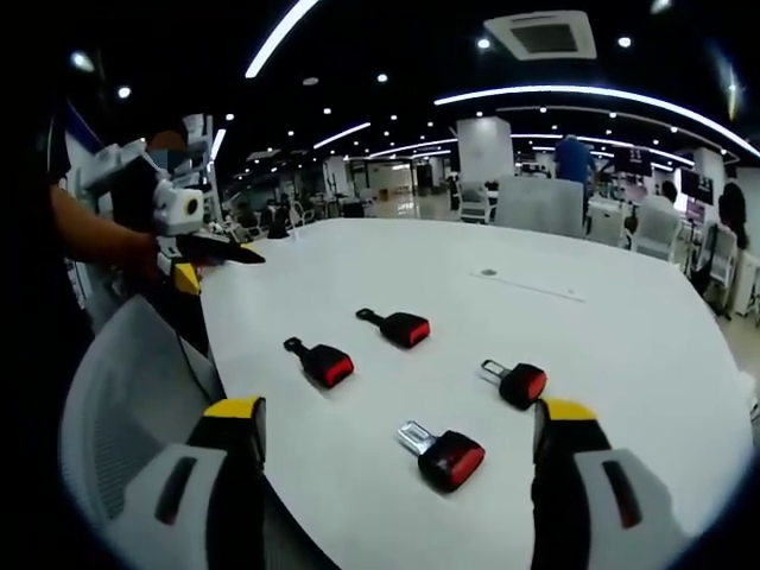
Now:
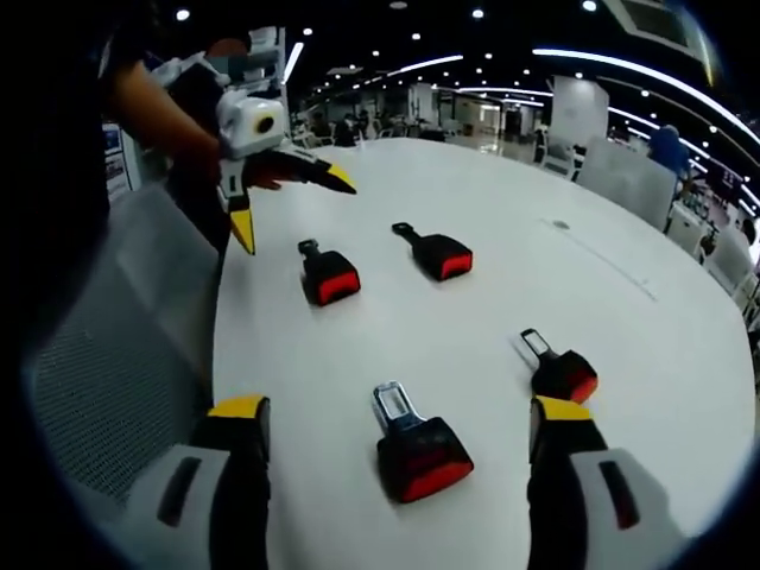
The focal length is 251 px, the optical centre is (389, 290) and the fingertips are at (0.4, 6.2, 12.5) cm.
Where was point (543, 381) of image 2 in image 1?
[506, 390]
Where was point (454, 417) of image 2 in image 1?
[457, 430]
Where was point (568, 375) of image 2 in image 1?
[523, 380]
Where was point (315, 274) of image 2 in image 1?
[314, 367]
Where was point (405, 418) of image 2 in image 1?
[427, 439]
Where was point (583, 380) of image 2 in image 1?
[534, 379]
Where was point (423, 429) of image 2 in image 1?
[443, 440]
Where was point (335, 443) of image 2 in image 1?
[382, 473]
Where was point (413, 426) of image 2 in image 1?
[435, 442]
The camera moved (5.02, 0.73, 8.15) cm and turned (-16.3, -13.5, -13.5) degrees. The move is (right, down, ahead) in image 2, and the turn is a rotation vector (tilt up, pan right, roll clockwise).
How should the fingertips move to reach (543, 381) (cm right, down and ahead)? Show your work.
Match in image 1: (506, 390)
Lens distortion: too large to triangulate
Depth by eye ≈ 15.7 cm
Right of the camera ≈ 11.8 cm
Down from the camera ≈ 7.0 cm
From the fingertips = (right, down, depth) − fingertips = (11.8, 7.0, 15.7) − (0.4, 6.2, 12.5) = (11.4, 0.8, 3.2) cm
Would the fingertips close on that exact spot? no
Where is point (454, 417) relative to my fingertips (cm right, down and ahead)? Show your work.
Match in image 1: (457, 430)
Lens distortion: too large to triangulate
Depth by eye ≈ 16.3 cm
Right of the camera ≈ 4.8 cm
Down from the camera ≈ 9.3 cm
From the fingertips = (right, down, depth) − fingertips = (4.8, 9.3, 16.3) − (0.4, 6.2, 12.5) = (4.4, 3.1, 3.8) cm
Would the fingertips close on that exact spot? no
